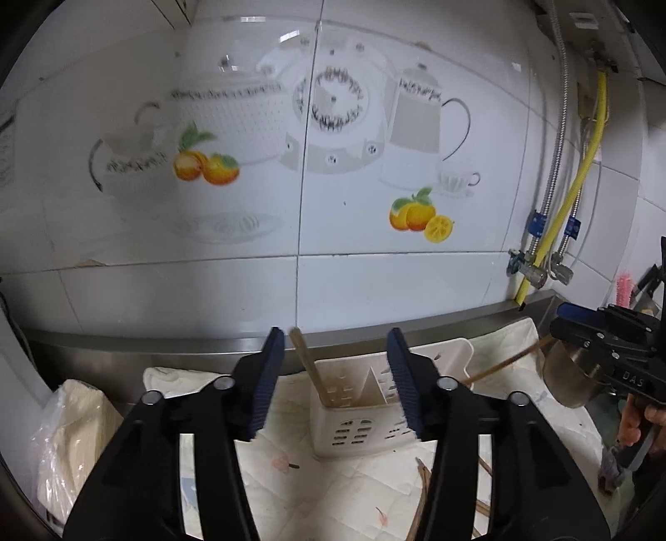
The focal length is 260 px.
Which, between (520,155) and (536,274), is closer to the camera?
(520,155)

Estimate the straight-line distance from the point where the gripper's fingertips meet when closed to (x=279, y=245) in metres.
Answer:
0.153

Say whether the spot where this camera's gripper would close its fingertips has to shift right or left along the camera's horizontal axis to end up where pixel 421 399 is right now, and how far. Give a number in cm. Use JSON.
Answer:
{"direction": "right", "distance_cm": 2.7}

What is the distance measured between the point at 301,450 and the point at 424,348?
0.203 metres

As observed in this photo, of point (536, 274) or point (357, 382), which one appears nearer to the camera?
point (357, 382)

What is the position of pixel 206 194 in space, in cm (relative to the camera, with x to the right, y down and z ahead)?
(-12.2, -7.0, 21.3)

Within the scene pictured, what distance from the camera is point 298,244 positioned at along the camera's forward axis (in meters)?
0.265

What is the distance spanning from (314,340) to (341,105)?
0.270 m

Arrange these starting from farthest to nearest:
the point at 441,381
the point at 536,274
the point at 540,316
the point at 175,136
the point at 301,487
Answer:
1. the point at 540,316
2. the point at 536,274
3. the point at 301,487
4. the point at 175,136
5. the point at 441,381

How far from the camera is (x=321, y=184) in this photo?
241 mm

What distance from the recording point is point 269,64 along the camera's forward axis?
0.171 metres

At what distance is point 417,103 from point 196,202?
0.808 ft

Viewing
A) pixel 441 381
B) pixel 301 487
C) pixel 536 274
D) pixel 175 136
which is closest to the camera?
pixel 441 381

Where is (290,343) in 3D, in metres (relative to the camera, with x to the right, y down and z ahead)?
(-0.055, 0.091, 0.304)

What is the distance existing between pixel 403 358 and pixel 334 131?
0.210 meters

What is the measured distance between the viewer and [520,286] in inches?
16.97

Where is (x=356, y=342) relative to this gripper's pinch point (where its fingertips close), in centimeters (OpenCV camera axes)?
(2.7, 6.0, 19.1)

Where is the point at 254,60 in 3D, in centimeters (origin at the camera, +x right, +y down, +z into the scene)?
(-7.3, -18.7, 16.4)

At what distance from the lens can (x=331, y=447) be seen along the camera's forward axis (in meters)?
0.241

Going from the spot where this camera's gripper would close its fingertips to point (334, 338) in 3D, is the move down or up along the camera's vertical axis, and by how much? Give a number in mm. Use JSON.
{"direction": "down", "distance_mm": 55}

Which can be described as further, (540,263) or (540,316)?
(540,316)

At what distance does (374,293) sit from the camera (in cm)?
32.5

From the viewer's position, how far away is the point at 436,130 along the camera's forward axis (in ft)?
0.795

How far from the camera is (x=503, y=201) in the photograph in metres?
0.317

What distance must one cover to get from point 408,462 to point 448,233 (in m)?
0.313

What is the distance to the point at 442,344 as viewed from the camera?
0.280 m
